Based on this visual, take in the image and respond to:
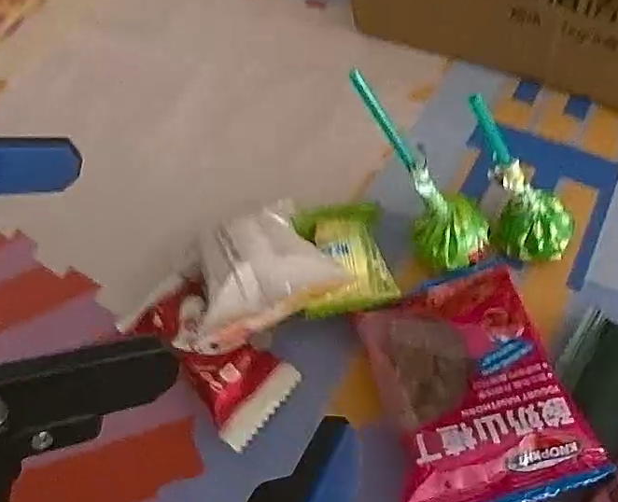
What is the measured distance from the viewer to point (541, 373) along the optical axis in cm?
14.4

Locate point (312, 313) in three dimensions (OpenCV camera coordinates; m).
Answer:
(0.001, 0.019, 0.178)

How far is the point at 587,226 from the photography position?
7.38 inches

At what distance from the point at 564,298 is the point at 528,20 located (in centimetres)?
11.2

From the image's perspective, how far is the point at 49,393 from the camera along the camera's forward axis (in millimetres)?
106

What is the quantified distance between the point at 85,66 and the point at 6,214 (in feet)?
0.349

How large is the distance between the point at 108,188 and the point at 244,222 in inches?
4.08

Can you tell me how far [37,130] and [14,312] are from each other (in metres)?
0.118

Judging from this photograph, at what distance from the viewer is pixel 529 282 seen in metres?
0.182

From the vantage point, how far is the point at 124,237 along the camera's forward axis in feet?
0.780

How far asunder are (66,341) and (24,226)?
0.255 feet

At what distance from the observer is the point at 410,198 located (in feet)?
0.695

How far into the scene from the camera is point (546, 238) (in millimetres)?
169

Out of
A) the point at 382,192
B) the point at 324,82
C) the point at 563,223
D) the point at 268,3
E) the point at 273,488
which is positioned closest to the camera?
the point at 273,488

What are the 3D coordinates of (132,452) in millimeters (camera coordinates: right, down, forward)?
(-65, 66, 185)

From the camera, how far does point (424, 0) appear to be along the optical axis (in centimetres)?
22.9

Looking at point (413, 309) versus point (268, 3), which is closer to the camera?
point (413, 309)

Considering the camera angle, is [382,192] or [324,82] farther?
[324,82]

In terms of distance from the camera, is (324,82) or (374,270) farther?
(324,82)

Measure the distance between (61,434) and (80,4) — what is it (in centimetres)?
37.3

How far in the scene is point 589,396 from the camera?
5.88 inches

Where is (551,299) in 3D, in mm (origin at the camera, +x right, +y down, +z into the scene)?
(79, 16, 176)

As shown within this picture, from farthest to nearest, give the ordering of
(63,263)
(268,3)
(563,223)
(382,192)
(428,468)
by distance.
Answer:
(268,3) > (63,263) > (382,192) > (563,223) > (428,468)
